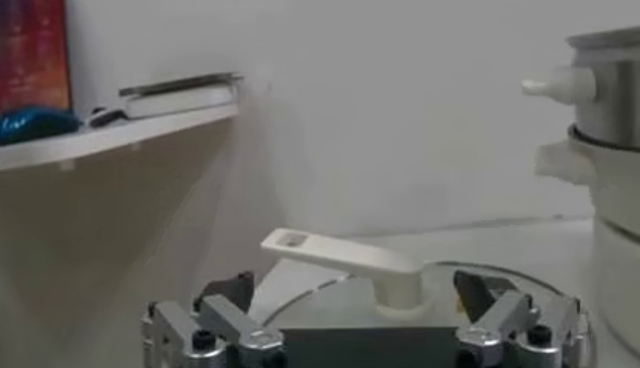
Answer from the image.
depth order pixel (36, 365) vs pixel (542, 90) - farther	Pixel (36, 365).
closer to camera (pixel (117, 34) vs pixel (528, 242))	Pixel (528, 242).
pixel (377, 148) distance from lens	709 millimetres.
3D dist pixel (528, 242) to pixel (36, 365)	964 millimetres.
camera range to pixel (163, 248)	863 millimetres.
